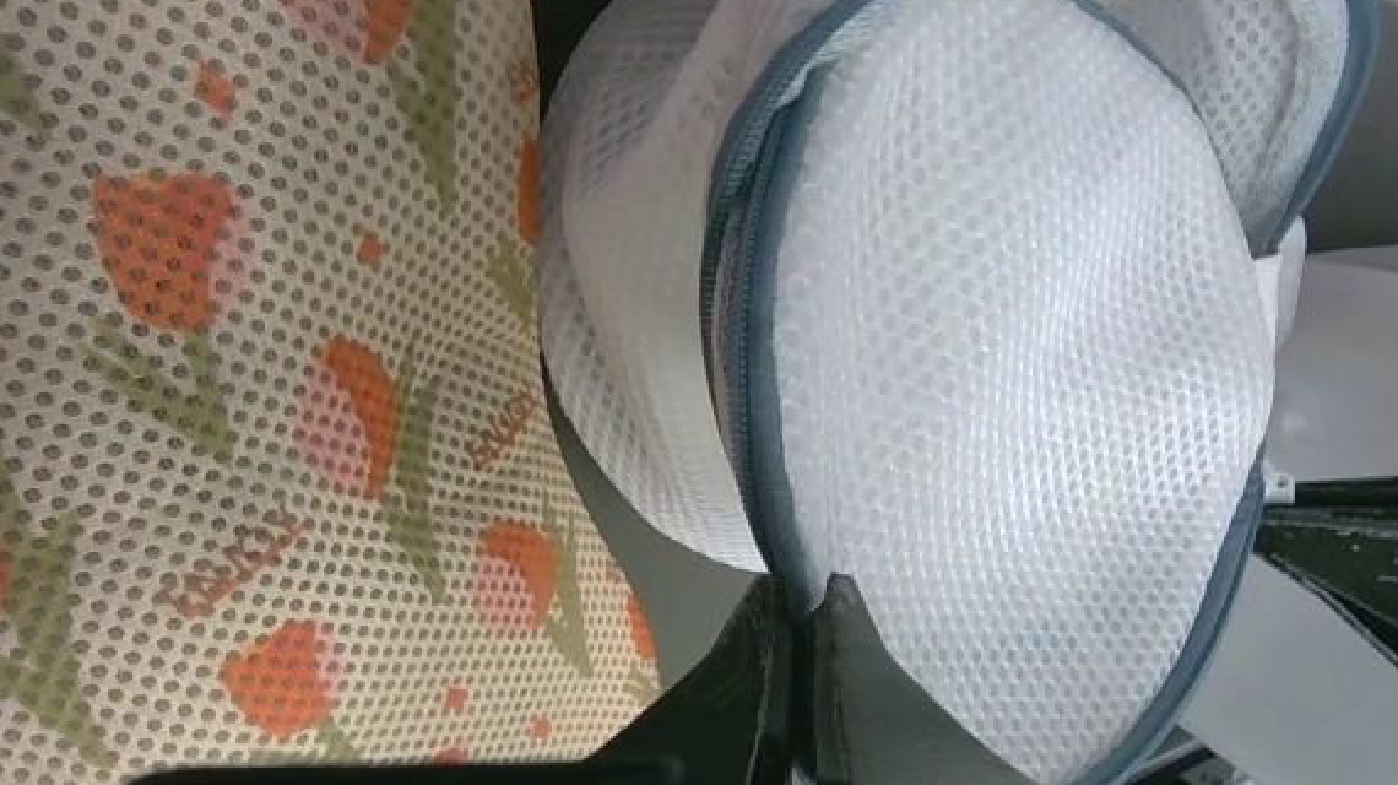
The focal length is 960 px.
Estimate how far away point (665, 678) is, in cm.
30.1
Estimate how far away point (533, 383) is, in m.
0.20
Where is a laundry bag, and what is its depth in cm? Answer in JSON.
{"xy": [923, 202], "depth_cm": 15.4}
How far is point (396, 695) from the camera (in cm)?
18.2
